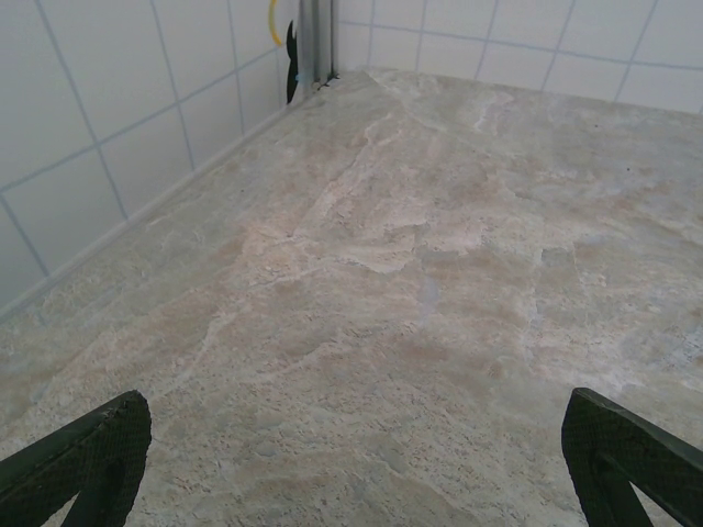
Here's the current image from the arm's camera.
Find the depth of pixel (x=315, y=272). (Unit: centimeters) approximately 23.1 centimeters
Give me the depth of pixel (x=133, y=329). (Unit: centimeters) approximately 19.9 centimeters
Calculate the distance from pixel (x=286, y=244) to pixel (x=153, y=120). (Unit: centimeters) approximately 17.7 centimeters
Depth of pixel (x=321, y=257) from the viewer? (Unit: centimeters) approximately 24.1 centimeters
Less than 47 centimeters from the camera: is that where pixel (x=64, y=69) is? yep
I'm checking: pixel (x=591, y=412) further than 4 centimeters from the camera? yep
